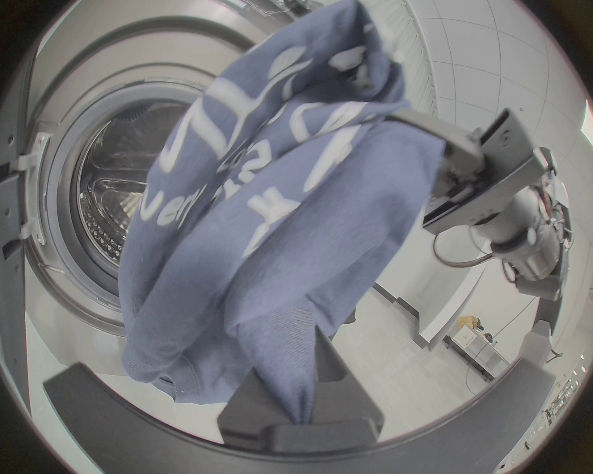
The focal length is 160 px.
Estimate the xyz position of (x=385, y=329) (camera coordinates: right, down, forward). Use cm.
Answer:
(80.6, 84.0, 119.6)

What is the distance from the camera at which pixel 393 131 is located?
0.201 ft

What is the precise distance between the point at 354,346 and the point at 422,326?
115.3 cm

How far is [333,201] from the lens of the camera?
0.065m

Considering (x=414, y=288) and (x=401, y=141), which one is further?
(x=414, y=288)

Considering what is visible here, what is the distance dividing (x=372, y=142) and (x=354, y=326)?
1253 mm

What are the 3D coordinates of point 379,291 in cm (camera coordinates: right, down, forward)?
(125.6, 83.7, 214.9)

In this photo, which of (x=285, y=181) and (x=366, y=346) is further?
(x=366, y=346)

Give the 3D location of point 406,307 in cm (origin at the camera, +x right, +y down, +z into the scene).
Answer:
(167.7, 108.4, 200.3)

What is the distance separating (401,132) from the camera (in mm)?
61

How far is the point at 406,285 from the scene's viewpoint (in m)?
1.987

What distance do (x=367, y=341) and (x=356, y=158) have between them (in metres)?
1.248

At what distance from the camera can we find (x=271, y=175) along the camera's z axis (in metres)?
0.060

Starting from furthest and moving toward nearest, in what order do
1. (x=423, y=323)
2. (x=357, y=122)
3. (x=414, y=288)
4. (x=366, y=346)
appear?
(x=414, y=288) → (x=423, y=323) → (x=366, y=346) → (x=357, y=122)

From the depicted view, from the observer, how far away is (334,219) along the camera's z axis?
6.6 centimetres

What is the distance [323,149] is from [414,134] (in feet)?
0.169

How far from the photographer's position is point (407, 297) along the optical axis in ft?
6.511

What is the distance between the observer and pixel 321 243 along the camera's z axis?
0.220ft

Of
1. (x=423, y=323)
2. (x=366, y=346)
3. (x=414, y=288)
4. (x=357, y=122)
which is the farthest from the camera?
(x=414, y=288)

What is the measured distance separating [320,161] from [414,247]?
2.495 m

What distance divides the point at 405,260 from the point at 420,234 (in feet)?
1.416

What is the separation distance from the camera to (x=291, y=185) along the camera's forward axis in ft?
0.203

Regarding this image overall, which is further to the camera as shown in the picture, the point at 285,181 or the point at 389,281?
the point at 389,281
